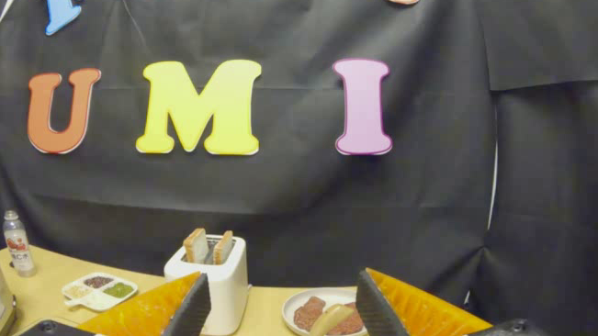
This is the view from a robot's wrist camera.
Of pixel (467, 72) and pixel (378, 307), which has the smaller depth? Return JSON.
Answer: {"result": "pixel (378, 307)"}
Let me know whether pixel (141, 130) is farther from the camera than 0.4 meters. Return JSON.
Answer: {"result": true}
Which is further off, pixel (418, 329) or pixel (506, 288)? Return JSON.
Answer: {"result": "pixel (506, 288)"}
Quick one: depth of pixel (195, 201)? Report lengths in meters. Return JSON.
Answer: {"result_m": 0.762}
